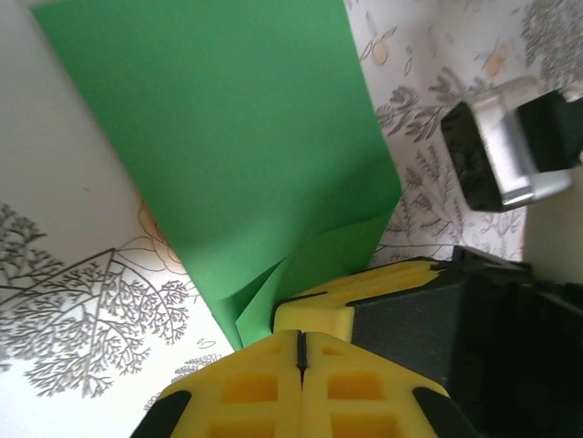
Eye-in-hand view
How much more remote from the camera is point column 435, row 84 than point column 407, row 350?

~6.0 cm

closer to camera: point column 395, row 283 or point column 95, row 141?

point column 95, row 141

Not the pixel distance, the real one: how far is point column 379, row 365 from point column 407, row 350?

~4.5 cm

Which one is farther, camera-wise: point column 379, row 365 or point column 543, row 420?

point column 543, row 420

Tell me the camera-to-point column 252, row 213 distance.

~12.9 cm

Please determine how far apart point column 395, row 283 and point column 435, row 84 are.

~10.4 cm

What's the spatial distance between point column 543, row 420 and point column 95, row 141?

~14.6 cm

